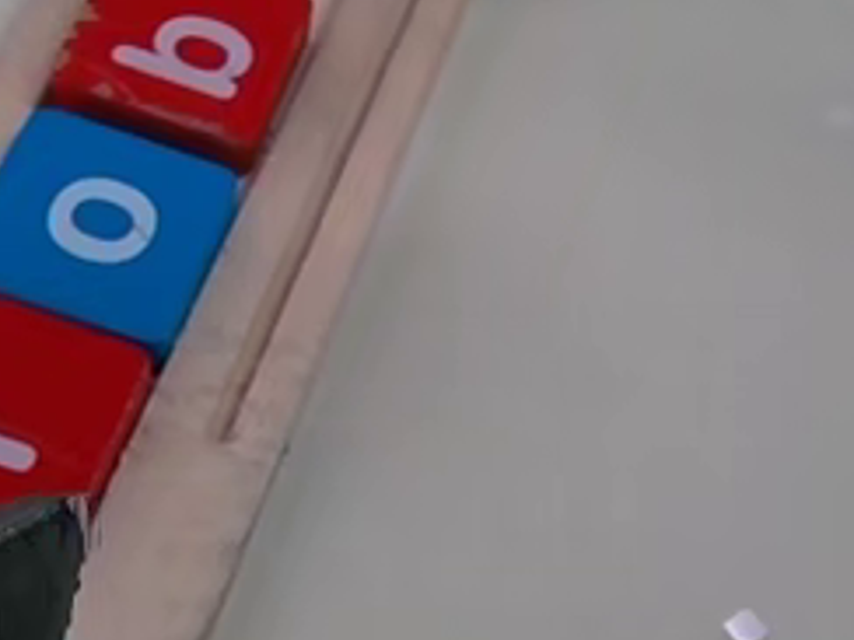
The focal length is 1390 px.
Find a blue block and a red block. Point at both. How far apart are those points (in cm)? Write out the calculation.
Blue block: at (96, 229), depth ≈ 18.6 cm
Red block: at (190, 47), depth ≈ 20.1 cm
Gap in the image plane ≈ 3.1 cm
Depth gap = 20.1 - 18.6 = 1.5 cm
Total distance = √(gap in the image plane² + depth gap²) = √(3.1² + 1.5²) = 3.4 cm
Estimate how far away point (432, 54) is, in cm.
21.2
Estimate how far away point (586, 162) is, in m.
0.212
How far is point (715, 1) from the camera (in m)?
0.232
